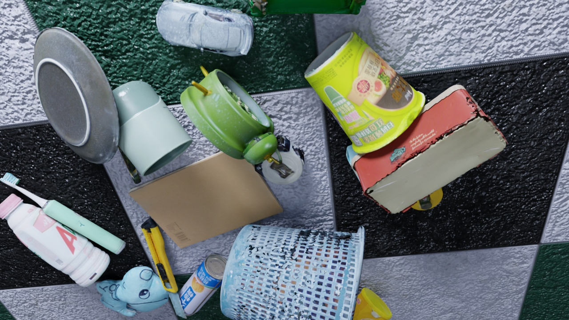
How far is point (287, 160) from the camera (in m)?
0.599
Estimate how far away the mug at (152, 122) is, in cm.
55.7
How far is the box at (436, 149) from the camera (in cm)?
50.7
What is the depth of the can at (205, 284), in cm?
76.6
